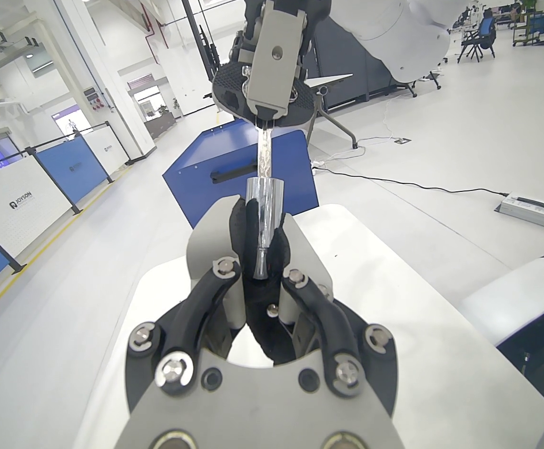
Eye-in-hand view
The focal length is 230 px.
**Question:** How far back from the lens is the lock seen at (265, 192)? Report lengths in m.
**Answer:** About 0.115 meters.

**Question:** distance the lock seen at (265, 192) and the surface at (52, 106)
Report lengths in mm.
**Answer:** About 6629 millimeters.

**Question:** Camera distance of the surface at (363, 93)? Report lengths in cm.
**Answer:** About 388.0 centimeters.

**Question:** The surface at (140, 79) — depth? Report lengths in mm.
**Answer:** About 5534 millimeters.

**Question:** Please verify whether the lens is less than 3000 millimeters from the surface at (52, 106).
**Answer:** No.

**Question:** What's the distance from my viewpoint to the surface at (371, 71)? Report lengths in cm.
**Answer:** About 368.0 centimeters.

